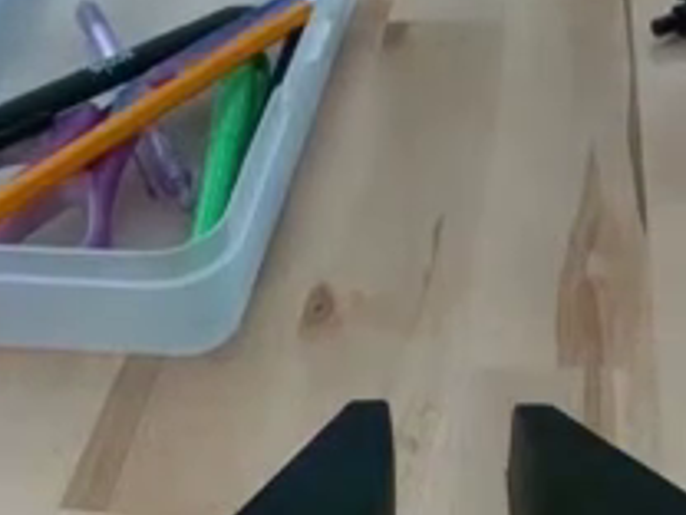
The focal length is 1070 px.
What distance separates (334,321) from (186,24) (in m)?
0.173

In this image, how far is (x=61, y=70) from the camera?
387 mm

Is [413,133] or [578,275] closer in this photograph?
[578,275]

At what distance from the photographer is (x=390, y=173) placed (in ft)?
1.054

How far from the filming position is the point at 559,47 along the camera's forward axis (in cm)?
36.3

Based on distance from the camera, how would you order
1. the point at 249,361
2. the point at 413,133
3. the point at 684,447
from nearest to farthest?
the point at 684,447 → the point at 249,361 → the point at 413,133

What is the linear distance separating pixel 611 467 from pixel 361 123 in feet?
0.864

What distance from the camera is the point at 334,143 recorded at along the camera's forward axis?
1.110 feet

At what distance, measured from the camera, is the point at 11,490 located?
0.248 metres

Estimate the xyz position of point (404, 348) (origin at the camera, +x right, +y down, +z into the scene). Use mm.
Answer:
(15, 22, 264)

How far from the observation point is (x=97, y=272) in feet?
0.820

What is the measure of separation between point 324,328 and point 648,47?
0.159 m

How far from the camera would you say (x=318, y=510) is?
0.080 meters

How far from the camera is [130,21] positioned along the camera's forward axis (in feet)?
1.341

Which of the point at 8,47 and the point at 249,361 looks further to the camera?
the point at 8,47

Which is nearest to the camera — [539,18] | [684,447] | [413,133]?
[684,447]

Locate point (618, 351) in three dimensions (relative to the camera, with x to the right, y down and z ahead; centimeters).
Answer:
(6.5, 2.2, 25.3)

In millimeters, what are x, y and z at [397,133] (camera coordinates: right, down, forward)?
(17, -39, 337)

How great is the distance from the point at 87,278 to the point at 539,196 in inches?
5.05

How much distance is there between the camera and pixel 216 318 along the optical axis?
26.4cm

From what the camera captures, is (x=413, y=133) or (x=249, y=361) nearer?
(x=249, y=361)

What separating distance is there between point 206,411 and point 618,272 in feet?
0.359
